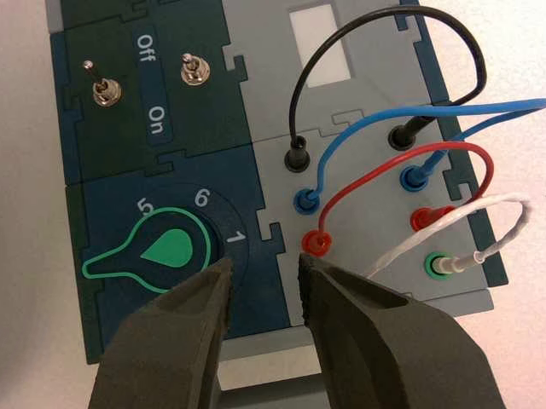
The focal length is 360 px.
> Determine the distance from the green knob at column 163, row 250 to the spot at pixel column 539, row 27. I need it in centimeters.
33.6
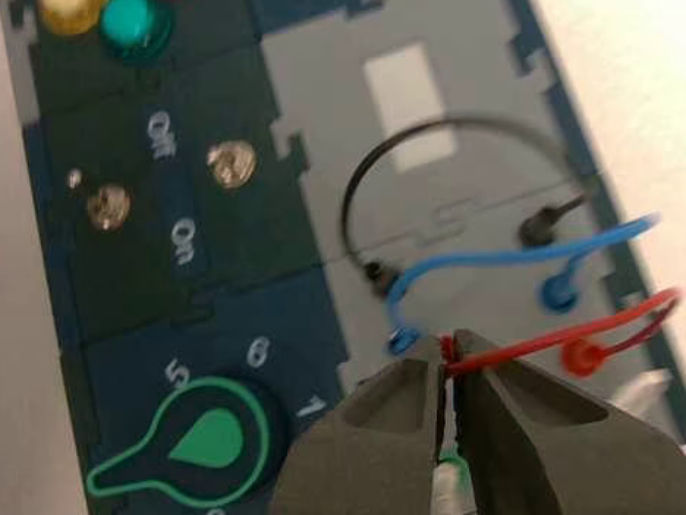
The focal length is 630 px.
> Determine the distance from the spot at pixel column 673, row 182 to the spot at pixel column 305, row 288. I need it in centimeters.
19.5
